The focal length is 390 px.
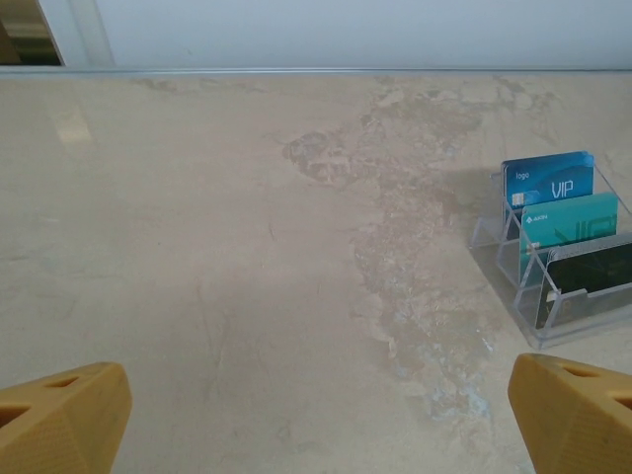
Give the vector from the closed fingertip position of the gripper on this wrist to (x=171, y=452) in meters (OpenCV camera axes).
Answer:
(-0.079, 0.087, 0.119)

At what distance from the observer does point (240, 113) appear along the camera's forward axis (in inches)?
16.44

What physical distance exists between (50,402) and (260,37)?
0.548 metres

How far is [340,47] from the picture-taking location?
0.559 m

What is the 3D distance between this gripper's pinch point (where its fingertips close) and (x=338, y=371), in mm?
167

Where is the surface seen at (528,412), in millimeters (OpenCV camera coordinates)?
(49, 40, 86)

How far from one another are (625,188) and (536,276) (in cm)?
23.6

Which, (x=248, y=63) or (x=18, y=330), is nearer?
(x=18, y=330)

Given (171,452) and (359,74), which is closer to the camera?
(171,452)

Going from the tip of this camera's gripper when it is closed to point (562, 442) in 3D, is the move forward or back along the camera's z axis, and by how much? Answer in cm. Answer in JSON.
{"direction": "back", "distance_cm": 1.9}

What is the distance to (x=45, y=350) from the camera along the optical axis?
240mm

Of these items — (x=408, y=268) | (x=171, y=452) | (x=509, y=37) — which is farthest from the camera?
(x=509, y=37)

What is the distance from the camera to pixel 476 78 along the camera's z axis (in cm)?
52.0

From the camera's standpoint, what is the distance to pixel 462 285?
0.303 meters

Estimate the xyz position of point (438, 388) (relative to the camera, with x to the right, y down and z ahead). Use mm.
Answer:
(83, 100, 250)

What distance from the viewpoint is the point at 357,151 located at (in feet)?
1.295

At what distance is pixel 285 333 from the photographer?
0.264 metres

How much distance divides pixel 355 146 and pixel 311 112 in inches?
2.83

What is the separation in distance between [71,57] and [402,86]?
43.9 cm

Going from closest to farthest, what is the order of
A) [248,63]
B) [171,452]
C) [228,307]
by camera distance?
[171,452]
[228,307]
[248,63]

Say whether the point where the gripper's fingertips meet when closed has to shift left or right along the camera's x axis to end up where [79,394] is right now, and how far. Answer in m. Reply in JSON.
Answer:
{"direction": "left", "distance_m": 0.048}

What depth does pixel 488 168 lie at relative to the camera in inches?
15.71

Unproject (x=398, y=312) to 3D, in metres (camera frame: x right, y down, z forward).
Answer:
(0.063, 0.057, 0.282)

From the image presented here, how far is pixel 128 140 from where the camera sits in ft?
1.220

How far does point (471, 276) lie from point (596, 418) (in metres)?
0.257

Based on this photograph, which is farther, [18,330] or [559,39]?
[559,39]

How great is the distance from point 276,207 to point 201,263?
8.2 centimetres
